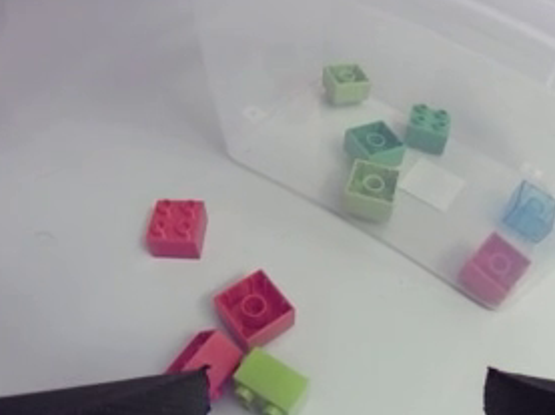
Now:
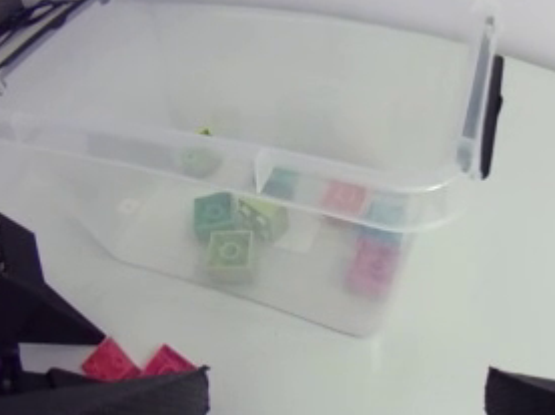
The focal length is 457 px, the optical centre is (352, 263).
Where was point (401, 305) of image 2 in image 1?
[531, 291]
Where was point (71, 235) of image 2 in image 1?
[180, 123]
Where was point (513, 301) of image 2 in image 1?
out of view
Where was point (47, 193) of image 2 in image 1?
[159, 78]
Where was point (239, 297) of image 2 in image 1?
[368, 235]
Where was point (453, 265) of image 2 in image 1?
out of view
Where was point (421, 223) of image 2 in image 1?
out of view
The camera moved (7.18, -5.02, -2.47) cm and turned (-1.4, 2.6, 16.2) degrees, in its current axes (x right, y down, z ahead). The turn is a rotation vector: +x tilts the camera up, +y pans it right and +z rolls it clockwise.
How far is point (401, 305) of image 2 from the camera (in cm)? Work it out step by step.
In image 1: (531, 291)
Lens distortion: too large to triangulate
Depth ≈ 31.8 cm
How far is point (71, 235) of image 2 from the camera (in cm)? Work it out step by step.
In image 1: (180, 123)
Lens distortion: too large to triangulate
Depth ≈ 35.2 cm
